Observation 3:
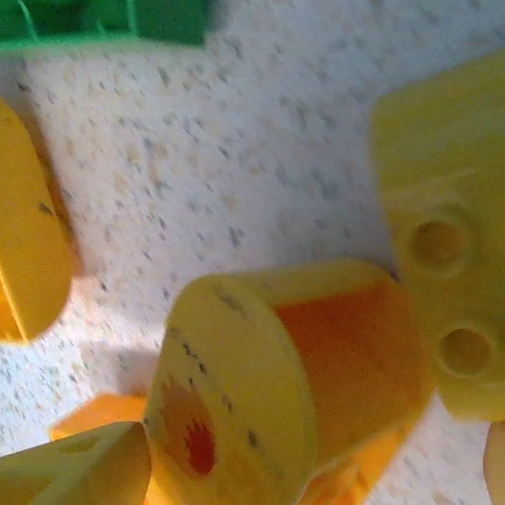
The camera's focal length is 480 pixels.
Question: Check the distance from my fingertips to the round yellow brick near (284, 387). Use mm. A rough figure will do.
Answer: 32 mm

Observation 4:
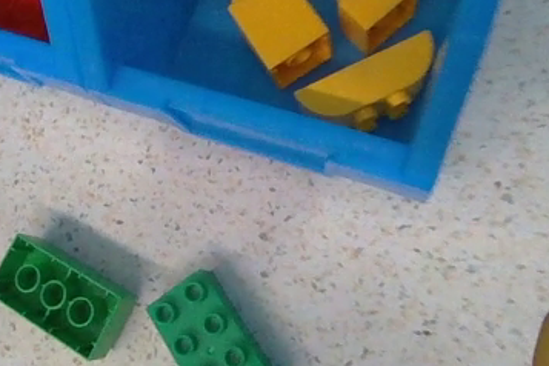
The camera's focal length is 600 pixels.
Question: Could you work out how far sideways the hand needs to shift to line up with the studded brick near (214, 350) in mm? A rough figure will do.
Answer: 7 mm left

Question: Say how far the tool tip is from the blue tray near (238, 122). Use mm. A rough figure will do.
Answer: 156 mm

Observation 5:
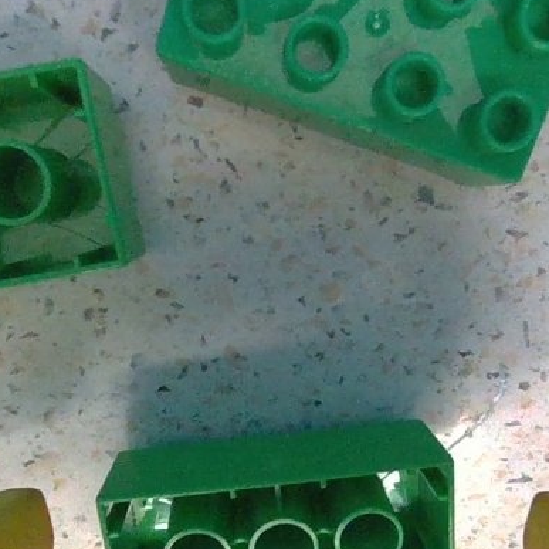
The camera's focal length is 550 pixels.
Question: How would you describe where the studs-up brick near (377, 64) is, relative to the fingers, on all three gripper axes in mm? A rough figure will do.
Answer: 14 mm right, 69 mm up and 30 mm forward

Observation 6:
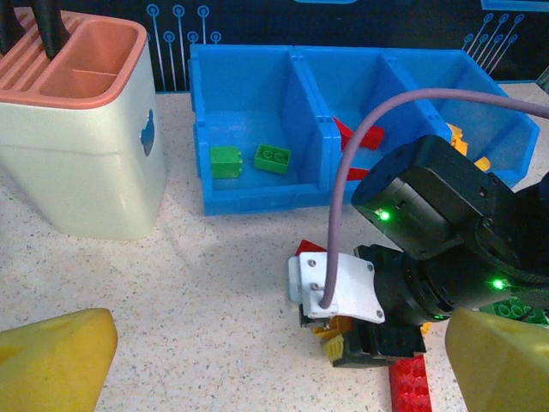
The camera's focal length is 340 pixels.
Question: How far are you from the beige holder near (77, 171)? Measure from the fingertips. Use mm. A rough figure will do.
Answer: 276 mm

